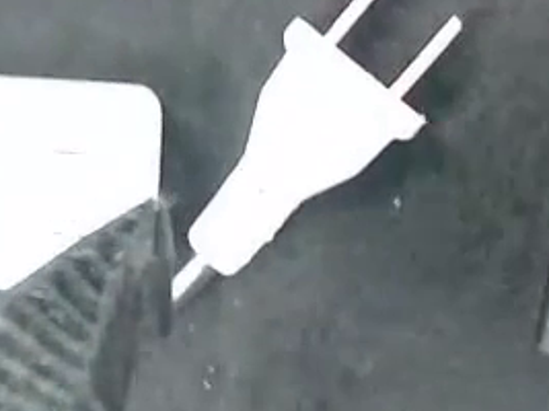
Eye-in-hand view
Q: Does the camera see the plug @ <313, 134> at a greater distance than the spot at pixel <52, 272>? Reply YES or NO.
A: YES
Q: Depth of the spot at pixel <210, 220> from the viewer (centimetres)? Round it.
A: 15 cm
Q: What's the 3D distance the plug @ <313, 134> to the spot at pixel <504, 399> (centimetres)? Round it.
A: 5 cm
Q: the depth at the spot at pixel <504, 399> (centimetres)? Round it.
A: 15 cm
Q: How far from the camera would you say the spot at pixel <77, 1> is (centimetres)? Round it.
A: 15 cm
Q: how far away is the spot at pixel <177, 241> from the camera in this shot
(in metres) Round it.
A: 0.15 m
